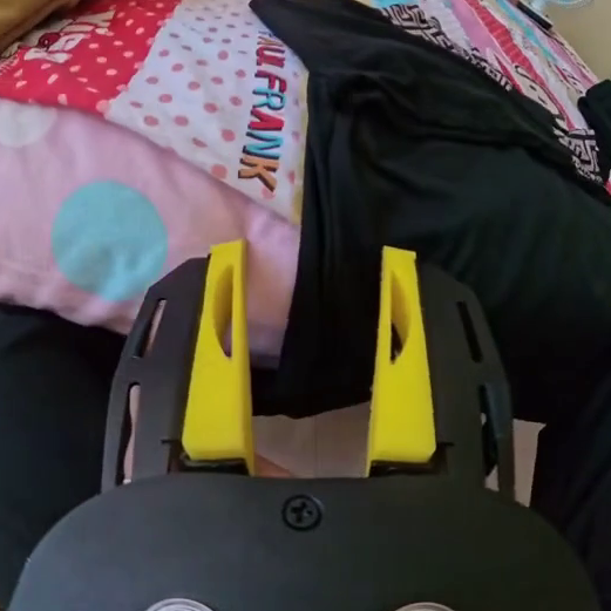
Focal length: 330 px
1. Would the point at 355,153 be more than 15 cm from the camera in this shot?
Yes.
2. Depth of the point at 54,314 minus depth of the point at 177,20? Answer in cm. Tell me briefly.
Estimated -3.4 cm.
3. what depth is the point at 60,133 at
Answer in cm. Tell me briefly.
Somewhere near 16.5 cm.
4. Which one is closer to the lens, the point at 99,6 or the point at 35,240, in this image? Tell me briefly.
The closer one is the point at 35,240.
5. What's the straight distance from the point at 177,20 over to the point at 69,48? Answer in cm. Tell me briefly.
About 11.1 cm apart.
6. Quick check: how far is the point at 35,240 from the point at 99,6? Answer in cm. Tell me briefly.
Best guess: 28.5 cm.
